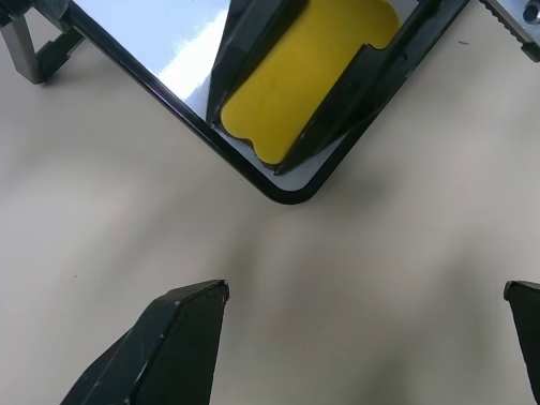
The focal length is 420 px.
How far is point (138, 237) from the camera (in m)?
0.15
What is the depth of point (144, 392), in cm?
6.1
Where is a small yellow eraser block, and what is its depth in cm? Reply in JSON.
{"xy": [268, 111], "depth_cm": 11.7}
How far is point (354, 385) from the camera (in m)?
0.13
